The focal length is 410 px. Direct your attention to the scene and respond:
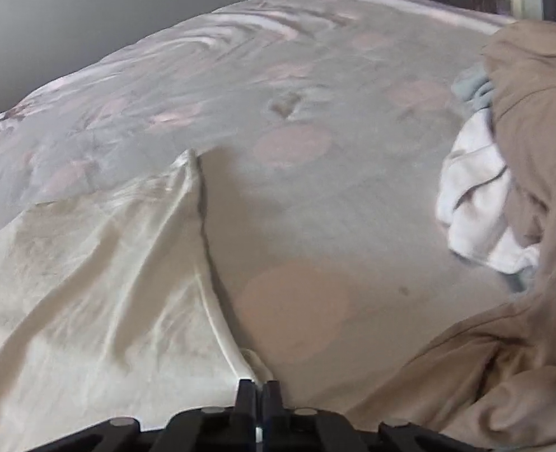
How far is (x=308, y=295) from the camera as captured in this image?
0.252 m

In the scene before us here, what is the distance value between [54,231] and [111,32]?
1569mm

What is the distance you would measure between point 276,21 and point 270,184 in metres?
0.518

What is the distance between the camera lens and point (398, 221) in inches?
11.09

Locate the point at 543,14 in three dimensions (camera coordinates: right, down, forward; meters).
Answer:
(1.020, -0.865, 1.235)

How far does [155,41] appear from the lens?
93.0cm

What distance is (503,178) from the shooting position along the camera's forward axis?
9.16 inches

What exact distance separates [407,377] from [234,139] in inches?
11.69

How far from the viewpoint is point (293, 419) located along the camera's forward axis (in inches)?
3.66

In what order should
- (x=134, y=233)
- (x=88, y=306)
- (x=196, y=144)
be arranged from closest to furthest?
(x=88, y=306), (x=134, y=233), (x=196, y=144)

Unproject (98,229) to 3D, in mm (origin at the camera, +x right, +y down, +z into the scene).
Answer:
(-163, -1, 359)

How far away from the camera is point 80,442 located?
70 millimetres

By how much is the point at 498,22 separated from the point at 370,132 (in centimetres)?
40.1

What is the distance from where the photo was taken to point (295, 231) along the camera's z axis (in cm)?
29.6

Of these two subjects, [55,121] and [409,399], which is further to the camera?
[55,121]

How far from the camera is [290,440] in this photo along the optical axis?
8.7 centimetres

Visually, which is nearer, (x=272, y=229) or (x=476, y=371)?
(x=476, y=371)

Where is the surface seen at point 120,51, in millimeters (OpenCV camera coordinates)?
(-395, -464, 968)

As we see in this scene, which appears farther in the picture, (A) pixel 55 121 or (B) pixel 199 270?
(A) pixel 55 121

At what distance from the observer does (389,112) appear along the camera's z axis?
39.0 centimetres

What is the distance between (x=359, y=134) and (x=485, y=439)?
11.23 inches

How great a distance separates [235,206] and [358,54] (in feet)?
1.036

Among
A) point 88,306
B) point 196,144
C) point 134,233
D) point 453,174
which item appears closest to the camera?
point 453,174
